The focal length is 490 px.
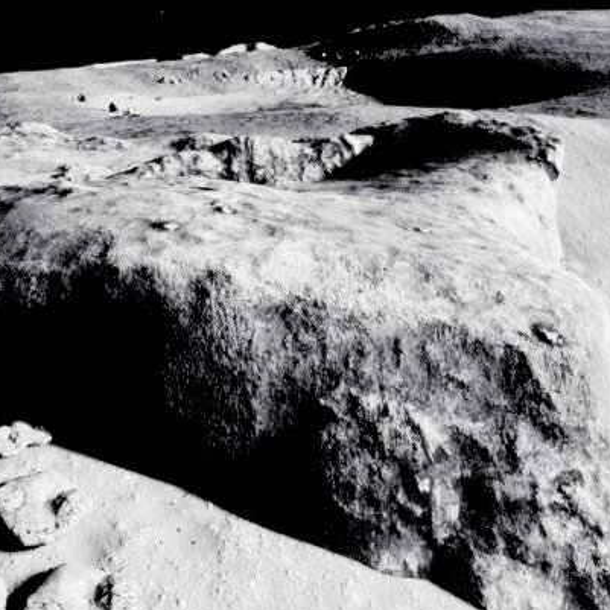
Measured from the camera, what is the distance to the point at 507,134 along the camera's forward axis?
2035cm

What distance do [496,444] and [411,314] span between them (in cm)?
206

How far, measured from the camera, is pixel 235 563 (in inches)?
195

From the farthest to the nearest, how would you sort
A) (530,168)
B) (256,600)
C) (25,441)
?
(530,168)
(25,441)
(256,600)

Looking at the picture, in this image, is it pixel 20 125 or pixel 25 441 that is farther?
pixel 20 125

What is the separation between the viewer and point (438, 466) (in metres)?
6.01

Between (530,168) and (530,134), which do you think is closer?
(530,168)

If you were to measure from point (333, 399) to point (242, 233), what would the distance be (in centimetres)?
328

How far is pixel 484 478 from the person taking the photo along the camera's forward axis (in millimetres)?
6169

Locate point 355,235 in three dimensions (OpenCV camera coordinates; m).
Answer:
(0.85, -1.17, 8.88)

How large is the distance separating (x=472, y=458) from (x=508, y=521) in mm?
855

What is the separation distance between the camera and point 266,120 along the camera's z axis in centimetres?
5499

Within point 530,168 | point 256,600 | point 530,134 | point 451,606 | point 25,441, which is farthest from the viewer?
point 530,134

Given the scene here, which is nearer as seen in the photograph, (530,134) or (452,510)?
(452,510)

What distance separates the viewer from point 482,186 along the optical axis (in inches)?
646

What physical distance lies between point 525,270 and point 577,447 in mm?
3320

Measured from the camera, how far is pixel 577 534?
5.99 m

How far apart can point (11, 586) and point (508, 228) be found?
12723mm

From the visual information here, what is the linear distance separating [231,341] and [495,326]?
12.1 feet

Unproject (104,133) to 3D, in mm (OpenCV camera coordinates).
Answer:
(-24983, -20855, 62394)

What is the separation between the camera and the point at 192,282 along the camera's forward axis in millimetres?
6540

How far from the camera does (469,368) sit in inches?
263

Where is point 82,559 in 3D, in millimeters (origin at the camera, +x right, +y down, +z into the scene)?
(-2244, 2557, 4468)
